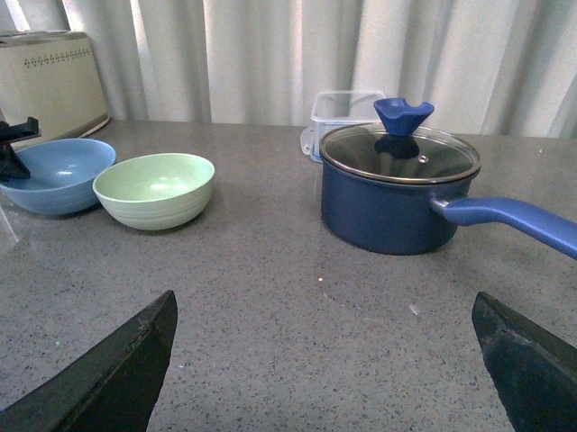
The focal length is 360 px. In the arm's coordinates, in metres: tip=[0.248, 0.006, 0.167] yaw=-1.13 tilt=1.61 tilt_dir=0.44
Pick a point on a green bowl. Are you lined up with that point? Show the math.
Green bowl: pixel (159, 191)
Where the gripper would land if lowered straight down: below the image
Offset right in the image ≈ -0.185 m
Offset up in the image ≈ 0.357 m
Image right, in the arm's axes = (cos(yaw), sin(yaw)) = (cos(-1.13), sin(-1.13)) = (0.427, -0.904)
Image up, in the arm's axes = (-sin(yaw), cos(yaw)) = (0.904, 0.427)
Move = offset right × image right + offset up × image up = -0.185 × (0.427, -0.904) + 0.357 × (0.904, 0.427) = (0.244, 0.320) m
Goal = tip + move = (0.248, 0.006) + (0.244, 0.320) = (0.492, 0.326) m
Distance to move = √(0.244² + 0.320²) = 0.402 m
Lined up (within 0.02 m)? 0.402 ≥ 0.02, so no
